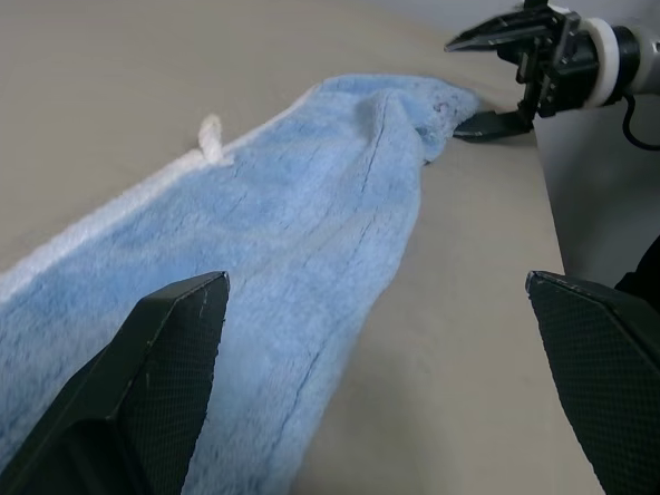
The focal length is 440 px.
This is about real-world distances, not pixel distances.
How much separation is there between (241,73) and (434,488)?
31.3 centimetres

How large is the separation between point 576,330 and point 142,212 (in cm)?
15.9

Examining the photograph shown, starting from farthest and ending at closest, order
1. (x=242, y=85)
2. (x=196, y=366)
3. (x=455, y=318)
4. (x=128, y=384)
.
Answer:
(x=242, y=85)
(x=455, y=318)
(x=196, y=366)
(x=128, y=384)

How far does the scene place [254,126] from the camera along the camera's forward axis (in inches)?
10.89

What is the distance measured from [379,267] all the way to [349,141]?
10.2cm

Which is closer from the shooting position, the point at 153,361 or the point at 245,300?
the point at 153,361

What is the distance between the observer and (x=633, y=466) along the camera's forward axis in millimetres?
66

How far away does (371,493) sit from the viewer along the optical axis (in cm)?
12.2

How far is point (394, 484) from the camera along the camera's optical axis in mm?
125

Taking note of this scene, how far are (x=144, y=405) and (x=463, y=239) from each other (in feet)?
0.64

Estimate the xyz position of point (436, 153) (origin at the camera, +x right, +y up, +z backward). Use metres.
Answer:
(0.071, 0.063, -0.293)

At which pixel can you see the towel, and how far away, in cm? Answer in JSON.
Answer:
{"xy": [260, 271], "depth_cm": 16.6}

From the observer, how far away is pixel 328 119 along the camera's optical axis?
11.06 inches

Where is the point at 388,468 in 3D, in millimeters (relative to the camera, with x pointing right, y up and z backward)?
(17, -65, -128)

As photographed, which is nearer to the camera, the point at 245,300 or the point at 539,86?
the point at 245,300

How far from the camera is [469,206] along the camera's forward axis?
25.9 cm

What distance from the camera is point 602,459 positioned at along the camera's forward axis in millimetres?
73

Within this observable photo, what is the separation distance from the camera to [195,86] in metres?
0.30
